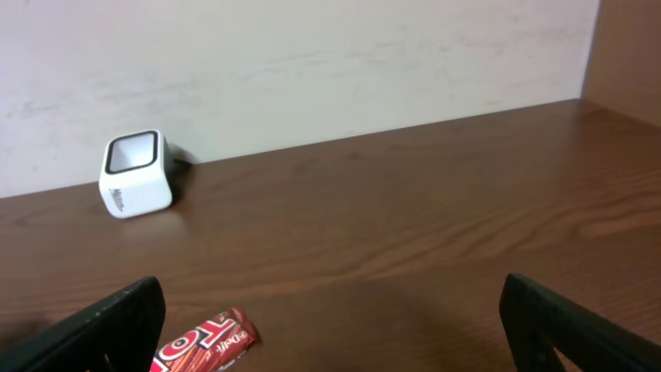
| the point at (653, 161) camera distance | 421 mm |
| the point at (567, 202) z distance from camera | 376 mm |
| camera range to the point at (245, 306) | 309 mm |
